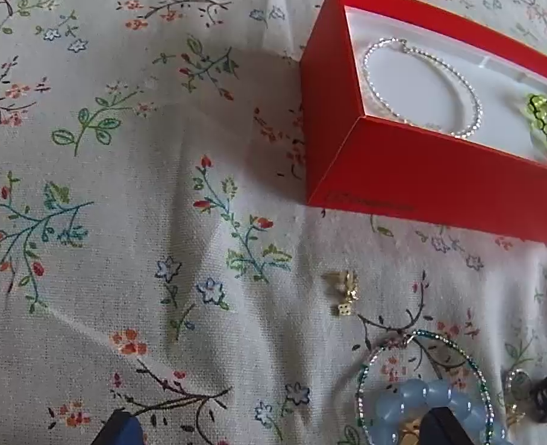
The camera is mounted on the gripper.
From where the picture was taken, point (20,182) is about 15.5 cm away.
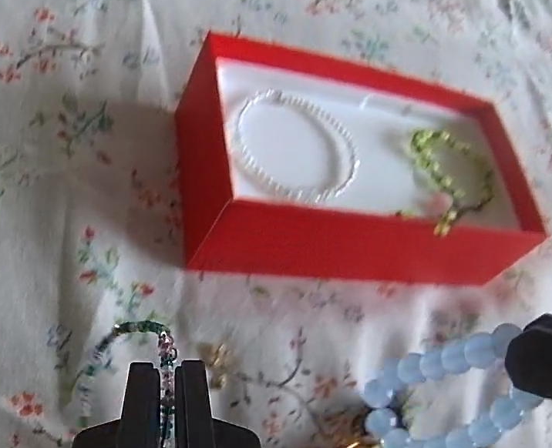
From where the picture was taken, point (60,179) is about 23.0 cm away.
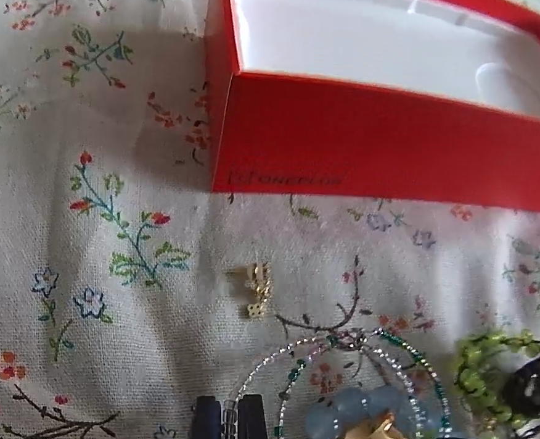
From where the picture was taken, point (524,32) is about 20.4 cm away.
